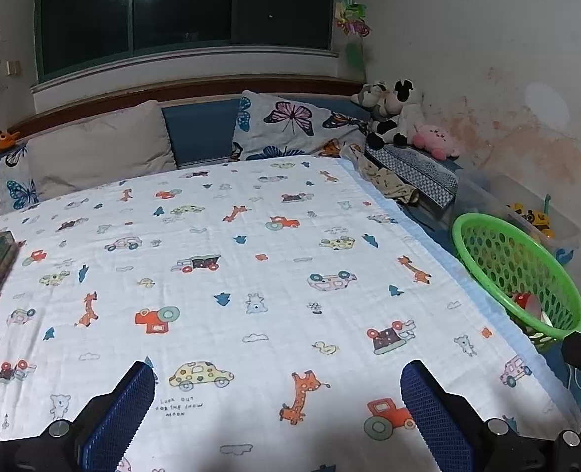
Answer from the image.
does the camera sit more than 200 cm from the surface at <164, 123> No.
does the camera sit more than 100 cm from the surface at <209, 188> No.
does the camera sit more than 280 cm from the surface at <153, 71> No.
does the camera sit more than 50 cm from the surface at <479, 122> Yes.
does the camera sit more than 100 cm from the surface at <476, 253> No.
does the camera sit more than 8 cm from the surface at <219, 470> Yes.
